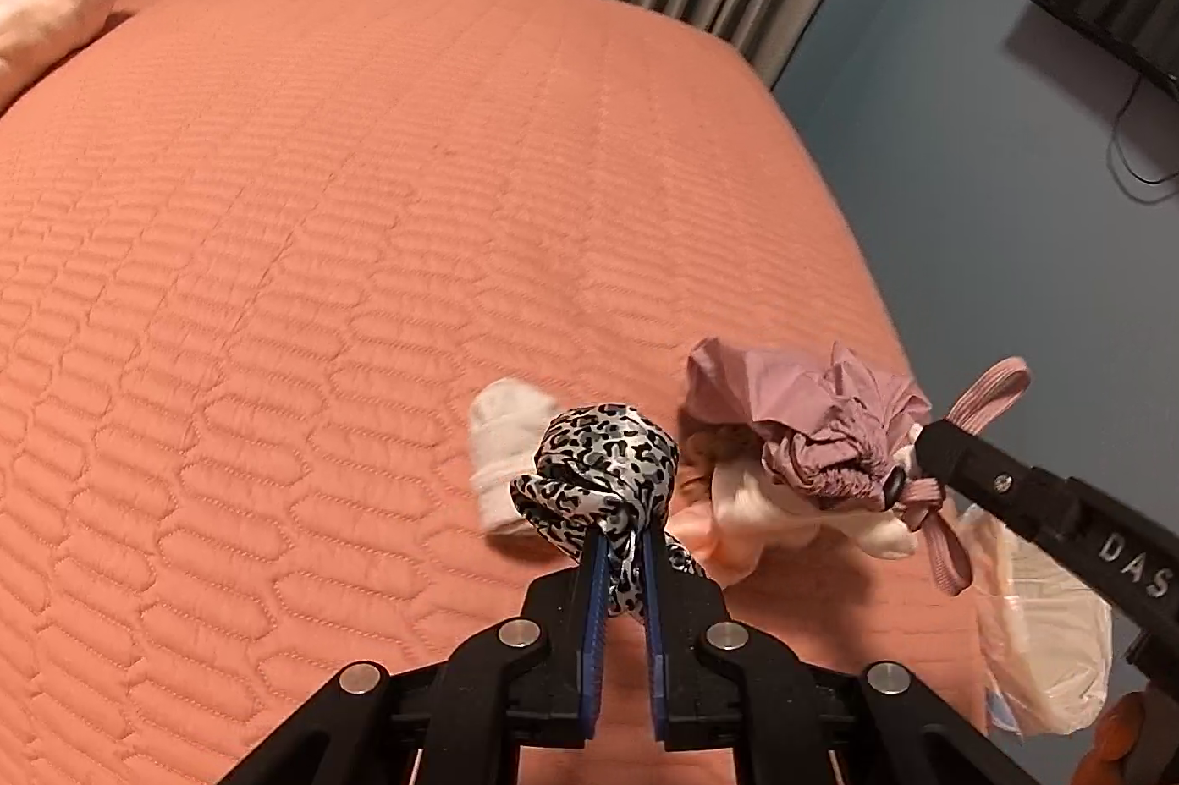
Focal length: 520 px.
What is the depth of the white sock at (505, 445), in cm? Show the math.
True size ≈ 6.6 cm
Edge pixels: (485, 535), (521, 380)
Apparent size = √((521 - 485)² + (535 - 380)²) = 159 px
Distance = focal length · true size / apparent size = 520 · 6.6 / 159 = 21.6 cm
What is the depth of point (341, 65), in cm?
40.2
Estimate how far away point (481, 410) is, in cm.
21.1
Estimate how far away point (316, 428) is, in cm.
20.9
